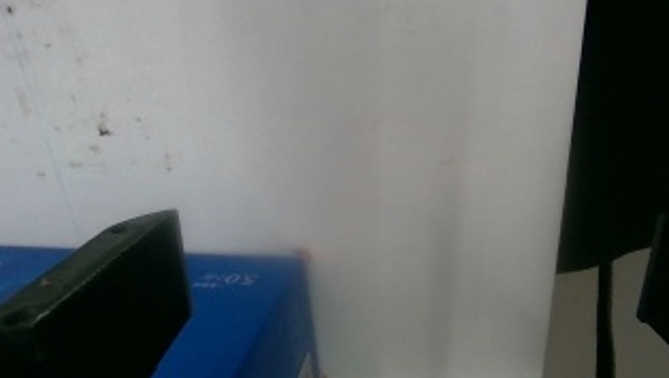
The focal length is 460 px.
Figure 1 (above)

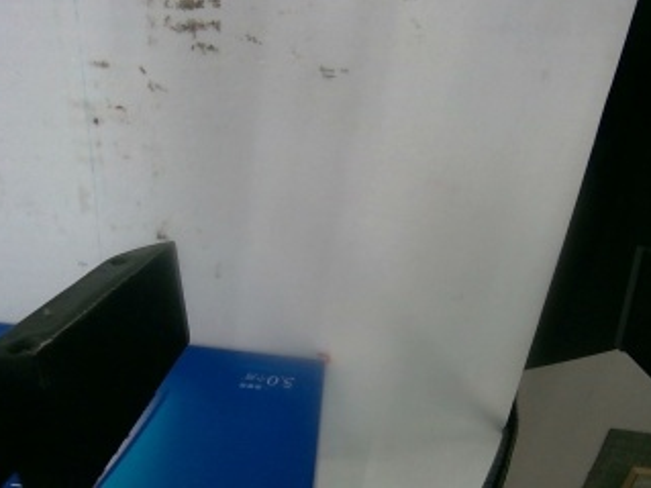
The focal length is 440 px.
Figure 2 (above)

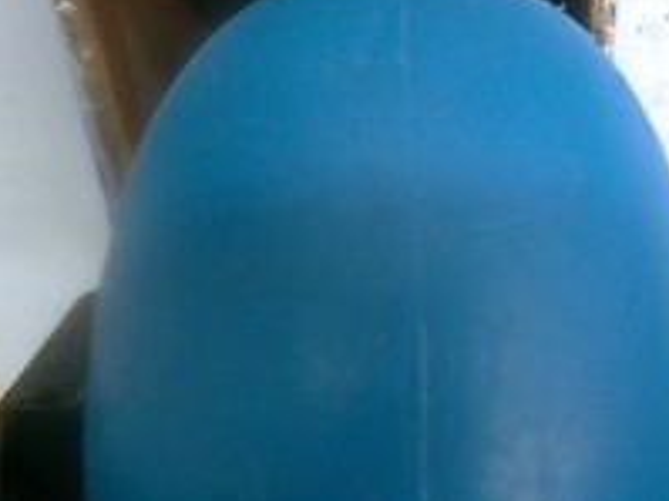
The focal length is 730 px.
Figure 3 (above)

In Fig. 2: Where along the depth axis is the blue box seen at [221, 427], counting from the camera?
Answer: 247 mm
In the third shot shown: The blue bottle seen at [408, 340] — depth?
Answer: 65 mm
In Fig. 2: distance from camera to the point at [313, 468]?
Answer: 229 mm
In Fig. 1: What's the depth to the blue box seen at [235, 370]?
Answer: 191 mm
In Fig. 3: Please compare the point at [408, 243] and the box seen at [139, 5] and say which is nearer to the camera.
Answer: the point at [408, 243]
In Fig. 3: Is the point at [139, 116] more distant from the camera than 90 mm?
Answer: yes
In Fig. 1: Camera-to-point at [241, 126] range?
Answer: 261 mm
